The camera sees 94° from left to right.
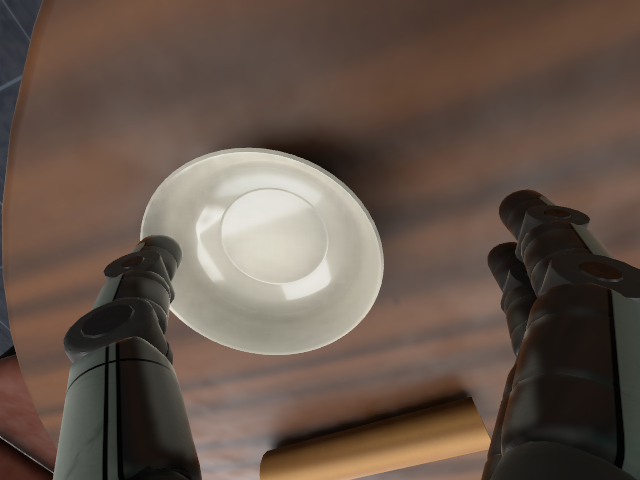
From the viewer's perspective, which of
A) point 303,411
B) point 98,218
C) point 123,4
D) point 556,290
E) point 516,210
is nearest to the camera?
point 556,290

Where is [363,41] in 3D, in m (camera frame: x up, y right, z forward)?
(0.090, 0.020, 0.135)

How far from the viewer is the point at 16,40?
763 mm

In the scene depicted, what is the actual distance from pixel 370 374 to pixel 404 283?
9.2cm

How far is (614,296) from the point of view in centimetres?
5.7

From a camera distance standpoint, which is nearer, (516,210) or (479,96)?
(516,210)

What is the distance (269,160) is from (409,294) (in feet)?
0.421

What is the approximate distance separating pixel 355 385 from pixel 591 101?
0.238m

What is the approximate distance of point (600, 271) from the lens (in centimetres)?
6.5

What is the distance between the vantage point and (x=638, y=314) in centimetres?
5.4

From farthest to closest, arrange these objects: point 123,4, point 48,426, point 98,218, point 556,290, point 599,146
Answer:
point 48,426 → point 98,218 → point 599,146 → point 123,4 → point 556,290

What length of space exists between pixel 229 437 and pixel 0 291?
1.454 metres

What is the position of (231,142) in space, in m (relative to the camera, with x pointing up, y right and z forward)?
(0.052, -0.047, 0.159)

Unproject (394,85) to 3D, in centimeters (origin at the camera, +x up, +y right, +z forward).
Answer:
(7.4, 3.6, 14.3)

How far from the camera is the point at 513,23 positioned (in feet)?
0.427

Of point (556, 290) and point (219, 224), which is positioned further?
point (219, 224)

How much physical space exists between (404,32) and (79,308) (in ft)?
0.895

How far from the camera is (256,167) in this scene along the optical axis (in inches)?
5.93

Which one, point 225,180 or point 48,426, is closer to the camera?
point 225,180

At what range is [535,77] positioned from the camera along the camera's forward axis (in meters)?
0.139

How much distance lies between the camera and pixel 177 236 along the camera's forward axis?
0.534ft

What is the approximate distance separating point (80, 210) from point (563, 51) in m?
0.269

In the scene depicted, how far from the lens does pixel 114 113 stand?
154 millimetres
